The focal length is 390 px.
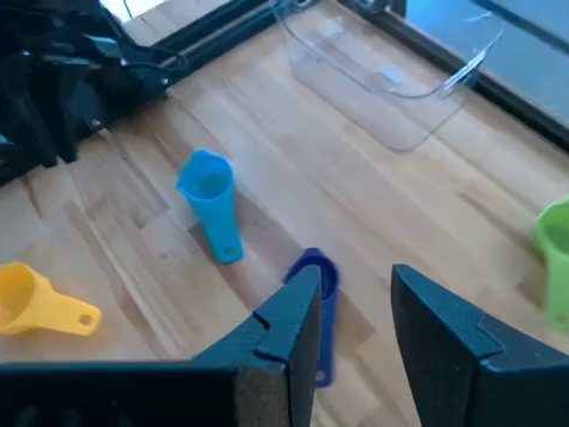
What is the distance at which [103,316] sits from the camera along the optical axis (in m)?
0.43

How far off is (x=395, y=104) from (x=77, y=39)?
0.37 m

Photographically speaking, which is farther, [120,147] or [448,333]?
[120,147]

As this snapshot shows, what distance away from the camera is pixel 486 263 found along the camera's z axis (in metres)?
0.39

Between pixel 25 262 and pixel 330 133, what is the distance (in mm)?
401

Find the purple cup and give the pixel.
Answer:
[327, 274]

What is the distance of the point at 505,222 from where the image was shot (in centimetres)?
41.0

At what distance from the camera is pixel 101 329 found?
16.85 inches

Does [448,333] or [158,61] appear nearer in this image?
[448,333]

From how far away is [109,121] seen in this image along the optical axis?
55.5 centimetres

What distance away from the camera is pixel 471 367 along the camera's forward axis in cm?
5.8

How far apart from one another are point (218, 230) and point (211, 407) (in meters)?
0.41

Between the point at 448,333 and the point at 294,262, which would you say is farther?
the point at 294,262

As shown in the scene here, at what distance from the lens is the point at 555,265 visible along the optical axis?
35.0 cm

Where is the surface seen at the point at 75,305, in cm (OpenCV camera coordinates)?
(-21.0, 9.3, 40.8)

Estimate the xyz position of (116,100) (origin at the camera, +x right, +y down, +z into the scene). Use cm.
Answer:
(-23.1, -15.7, 55.7)

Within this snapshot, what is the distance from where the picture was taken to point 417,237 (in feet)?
1.38

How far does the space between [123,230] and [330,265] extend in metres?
0.26
